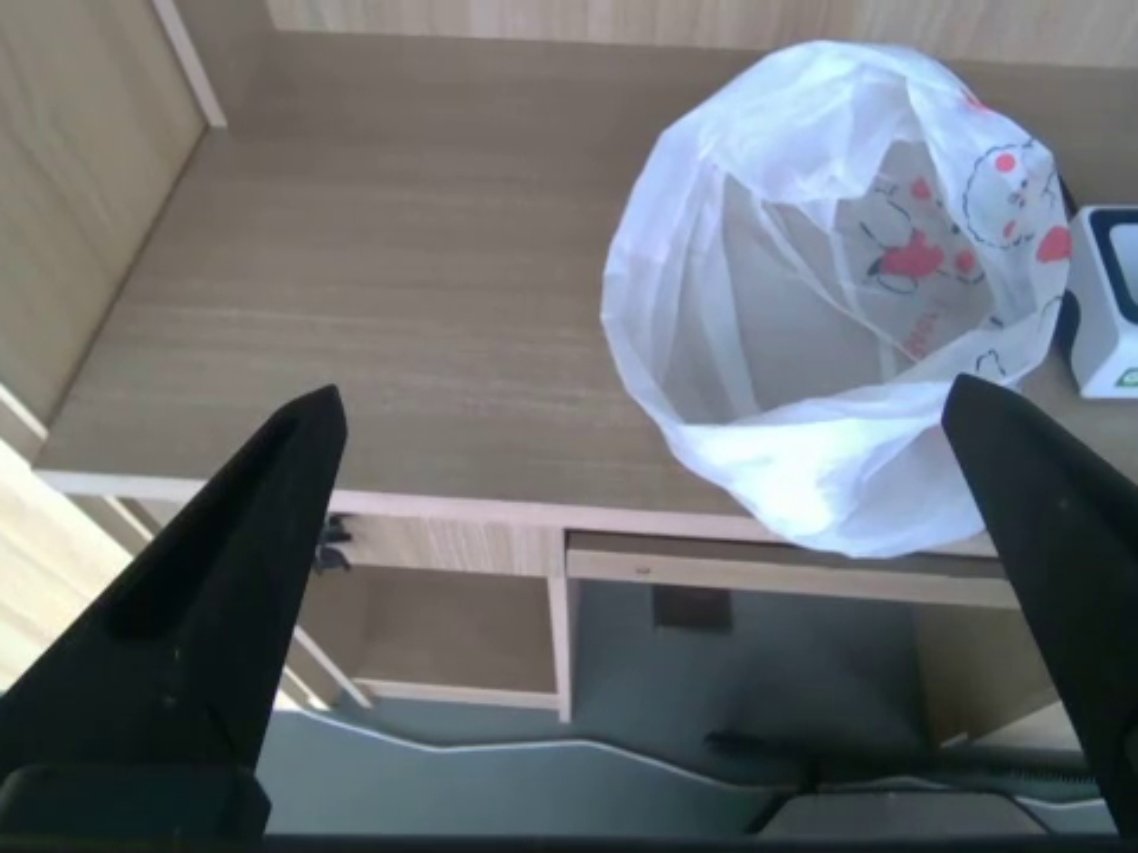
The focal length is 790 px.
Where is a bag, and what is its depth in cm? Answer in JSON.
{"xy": [852, 283], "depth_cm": 53.0}
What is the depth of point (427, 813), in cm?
98.1
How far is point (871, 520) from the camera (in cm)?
41.0
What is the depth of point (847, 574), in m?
0.539
